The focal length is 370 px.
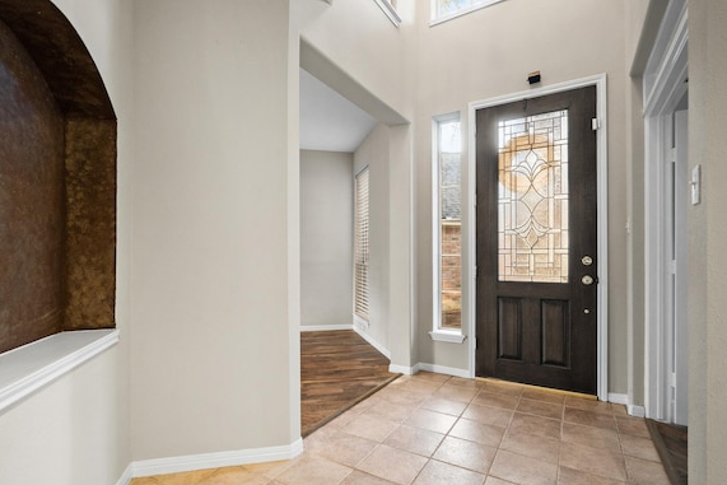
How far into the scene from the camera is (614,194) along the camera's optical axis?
9.31 feet

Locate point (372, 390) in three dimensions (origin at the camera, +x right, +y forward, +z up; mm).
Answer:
(70, 3051, -1236)

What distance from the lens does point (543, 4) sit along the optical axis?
313cm

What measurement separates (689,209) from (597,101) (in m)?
1.88

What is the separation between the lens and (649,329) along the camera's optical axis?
251 centimetres

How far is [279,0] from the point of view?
2.07 metres

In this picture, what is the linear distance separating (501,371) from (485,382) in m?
0.17

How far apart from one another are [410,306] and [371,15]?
2489 millimetres

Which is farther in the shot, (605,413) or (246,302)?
(605,413)

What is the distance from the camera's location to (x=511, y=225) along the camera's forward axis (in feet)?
10.6

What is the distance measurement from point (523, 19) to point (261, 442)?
3.74 meters

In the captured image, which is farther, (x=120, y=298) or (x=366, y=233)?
(x=366, y=233)

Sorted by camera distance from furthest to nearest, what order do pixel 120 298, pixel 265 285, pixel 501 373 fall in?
pixel 501 373, pixel 265 285, pixel 120 298

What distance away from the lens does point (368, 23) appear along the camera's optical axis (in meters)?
2.94

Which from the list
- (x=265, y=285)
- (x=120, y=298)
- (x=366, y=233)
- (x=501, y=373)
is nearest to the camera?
(x=120, y=298)

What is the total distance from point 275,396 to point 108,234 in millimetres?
1182

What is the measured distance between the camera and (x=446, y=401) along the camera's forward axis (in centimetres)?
283

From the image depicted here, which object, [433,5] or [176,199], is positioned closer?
[176,199]

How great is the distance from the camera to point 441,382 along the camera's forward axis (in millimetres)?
3253

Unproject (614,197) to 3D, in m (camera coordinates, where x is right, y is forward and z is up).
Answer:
(1.87, 2.84, 0.33)

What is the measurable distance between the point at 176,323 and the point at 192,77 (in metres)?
1.29

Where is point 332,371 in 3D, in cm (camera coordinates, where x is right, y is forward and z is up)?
(-31, 361, -128)

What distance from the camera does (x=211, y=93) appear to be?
195cm
